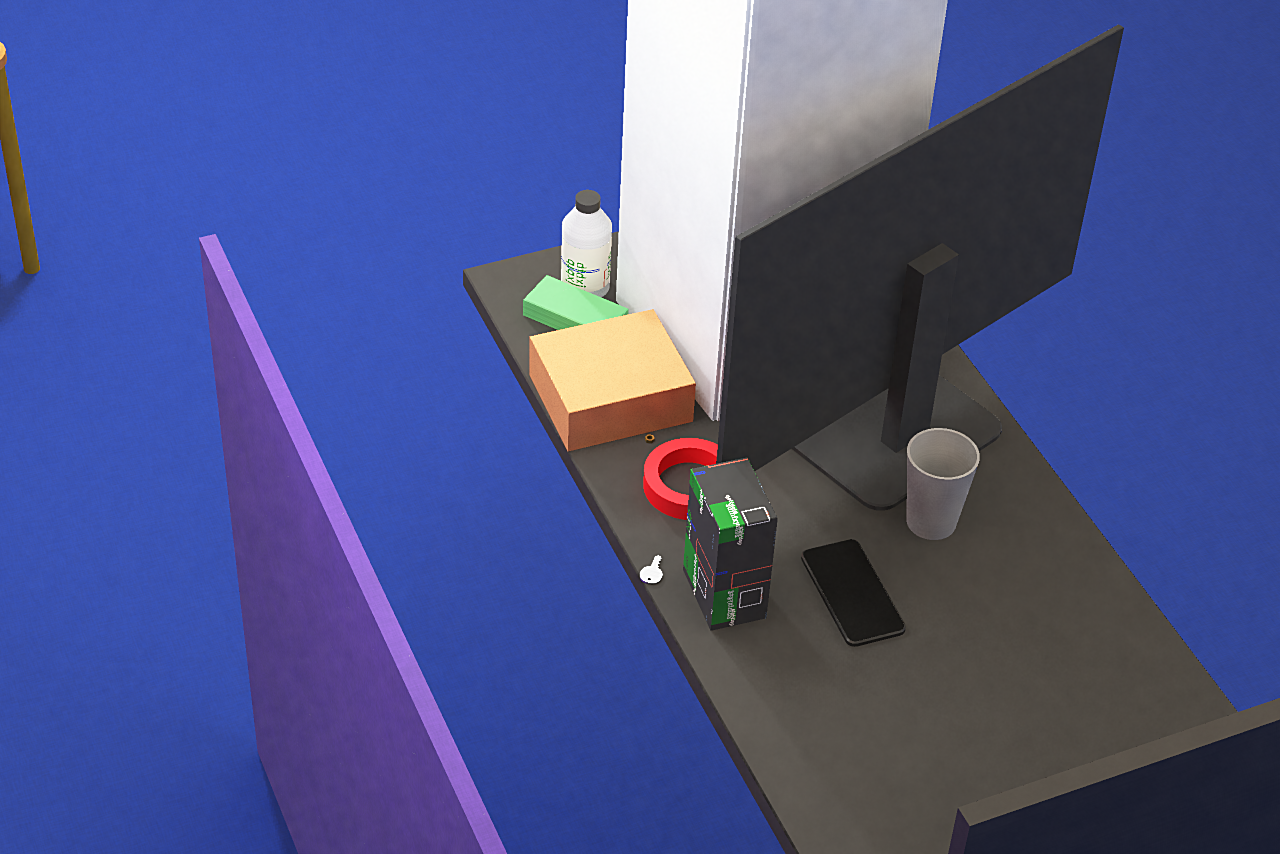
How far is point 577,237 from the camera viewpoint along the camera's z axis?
2.928 metres

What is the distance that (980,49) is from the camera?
4826 mm

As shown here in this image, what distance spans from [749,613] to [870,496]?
23.4 cm

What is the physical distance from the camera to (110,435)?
396.2 cm

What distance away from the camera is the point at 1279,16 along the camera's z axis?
4949mm

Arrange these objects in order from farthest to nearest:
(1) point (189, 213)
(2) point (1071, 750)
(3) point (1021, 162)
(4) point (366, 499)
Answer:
(1) point (189, 213) > (4) point (366, 499) > (3) point (1021, 162) > (2) point (1071, 750)

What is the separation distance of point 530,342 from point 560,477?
3.583ft

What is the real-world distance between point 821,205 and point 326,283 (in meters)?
1.938

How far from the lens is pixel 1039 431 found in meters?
4.052

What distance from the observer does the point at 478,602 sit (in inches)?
146.99

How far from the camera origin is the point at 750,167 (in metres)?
2.598

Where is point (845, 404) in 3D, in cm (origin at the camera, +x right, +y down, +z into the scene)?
(22.9, -2.5, 272.0)

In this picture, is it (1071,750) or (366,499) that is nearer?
(1071,750)

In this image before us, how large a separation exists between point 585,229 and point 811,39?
50.0 centimetres

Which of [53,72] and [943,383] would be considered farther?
[53,72]

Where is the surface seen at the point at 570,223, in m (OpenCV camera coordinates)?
(-0.084, -0.245, 2.932)

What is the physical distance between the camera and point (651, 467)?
275.9 cm
